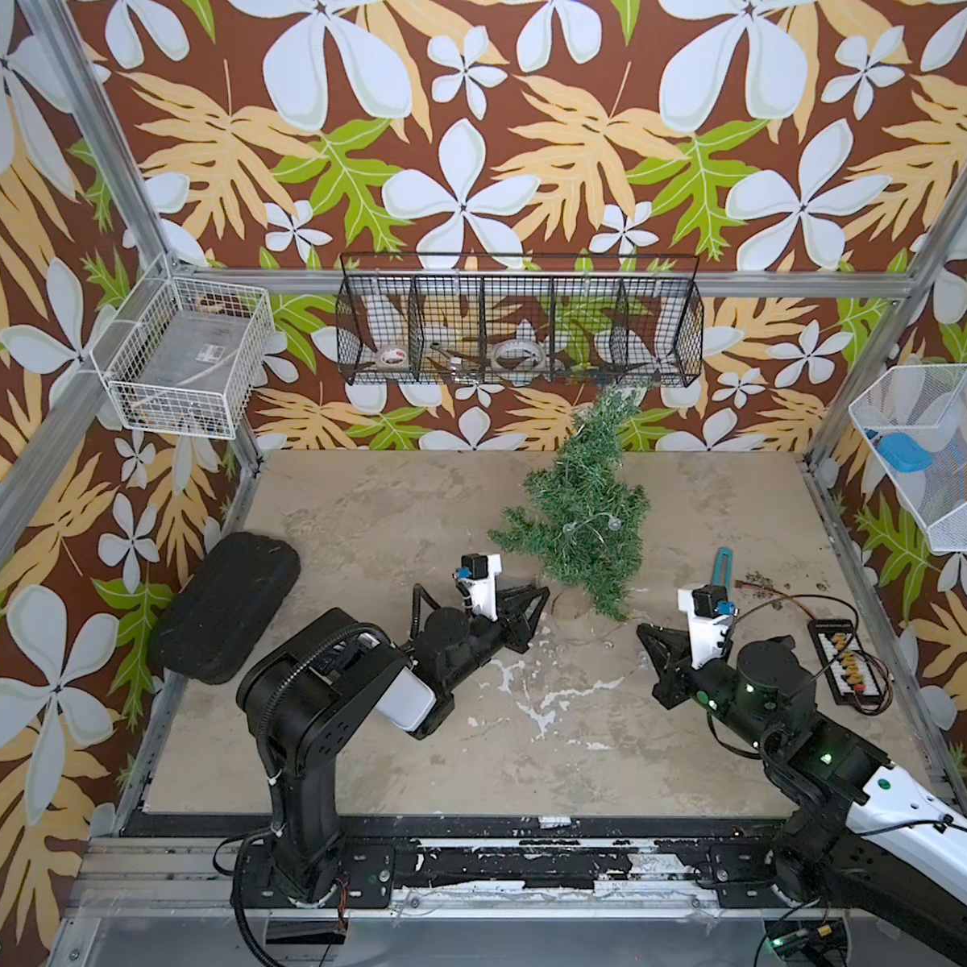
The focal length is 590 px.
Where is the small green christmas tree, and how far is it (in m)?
(582, 527), 0.784 m
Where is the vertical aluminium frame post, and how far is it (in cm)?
(905, 307), 97.7 cm
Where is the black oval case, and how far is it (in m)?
(214, 623), 0.911 m
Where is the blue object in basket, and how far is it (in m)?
(901, 450), 0.881 m
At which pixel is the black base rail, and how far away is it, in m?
(686, 860), 0.772 m
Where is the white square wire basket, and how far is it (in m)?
(187, 354), 0.875 m
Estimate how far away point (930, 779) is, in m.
0.84
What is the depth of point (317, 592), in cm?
103.6
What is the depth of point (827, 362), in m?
1.09
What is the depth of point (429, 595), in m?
0.82
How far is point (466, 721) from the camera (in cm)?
88.9
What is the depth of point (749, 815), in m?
0.81
